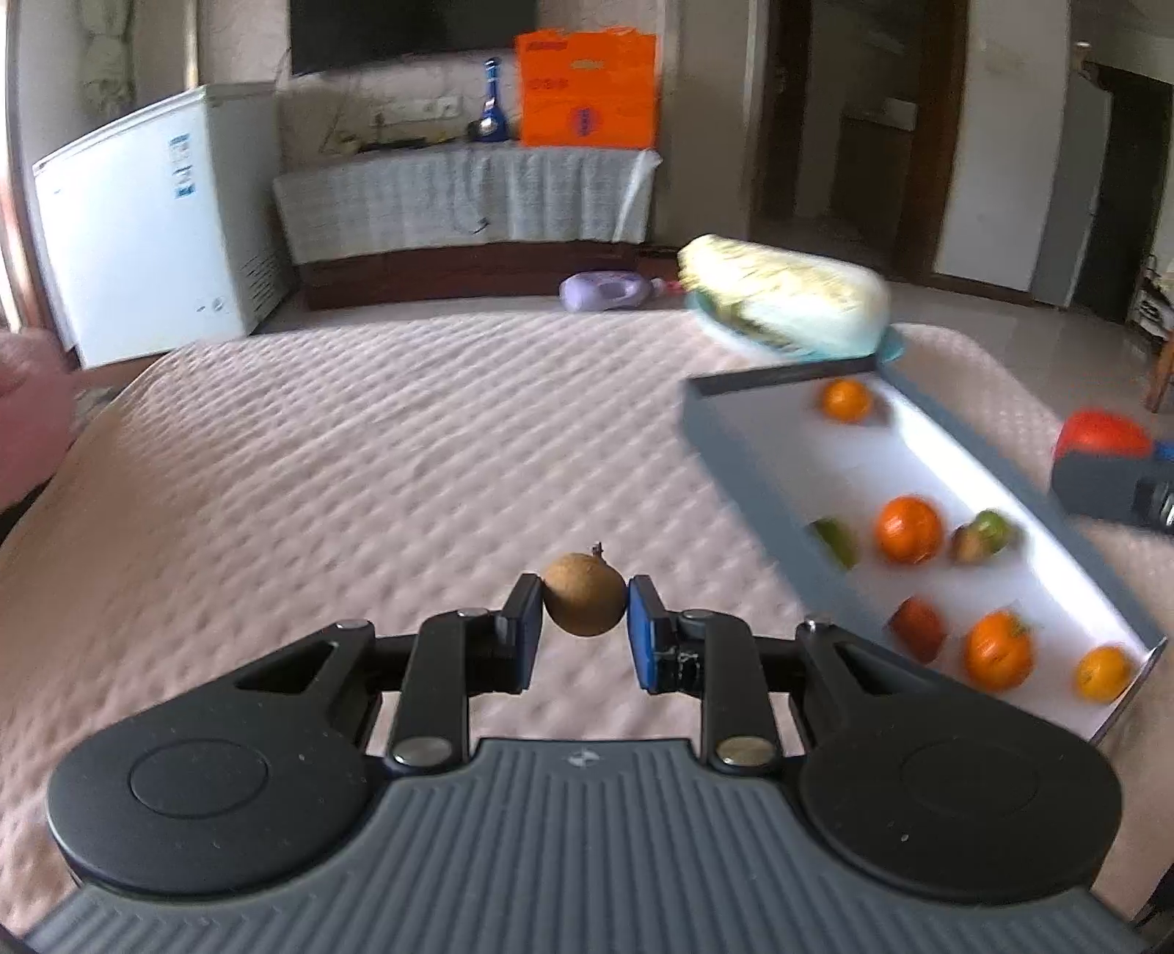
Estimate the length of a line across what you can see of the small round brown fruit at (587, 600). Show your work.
Real size ~ 2.4 cm
Edges: (565, 555), (604, 633)
Size in pixels = sqrt((604 - 565)**2 + (633 - 555)**2) = 87 px
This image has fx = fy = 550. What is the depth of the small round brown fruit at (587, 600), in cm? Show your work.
Depth = focal length * real size / size in pixels = 550 * 2.4 / 87 = 15.2 cm
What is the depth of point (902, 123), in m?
2.11
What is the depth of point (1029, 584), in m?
0.24
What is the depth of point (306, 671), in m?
0.08
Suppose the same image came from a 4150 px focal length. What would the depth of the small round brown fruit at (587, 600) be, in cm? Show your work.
Depth = focal length * real size / size in pixels = 4150 * 2.4 / 87 = 114.5 cm
